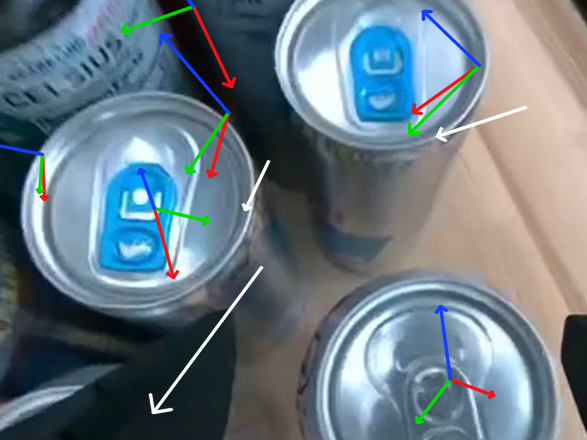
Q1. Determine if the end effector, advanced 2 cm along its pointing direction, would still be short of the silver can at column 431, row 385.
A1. No

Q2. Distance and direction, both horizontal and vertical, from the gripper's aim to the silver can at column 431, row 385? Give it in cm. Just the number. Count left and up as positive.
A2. (-0.5, -1.9)

